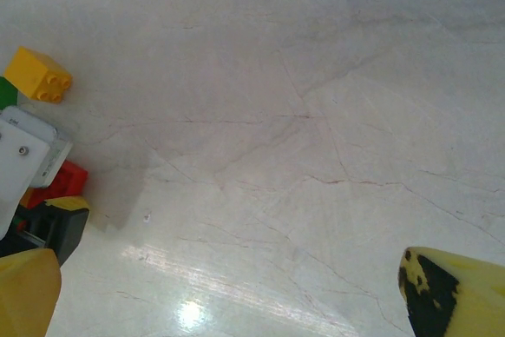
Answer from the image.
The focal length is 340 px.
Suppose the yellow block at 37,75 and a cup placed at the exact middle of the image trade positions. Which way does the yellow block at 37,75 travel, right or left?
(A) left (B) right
(B)
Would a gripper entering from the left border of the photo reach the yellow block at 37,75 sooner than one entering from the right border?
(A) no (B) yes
(B)
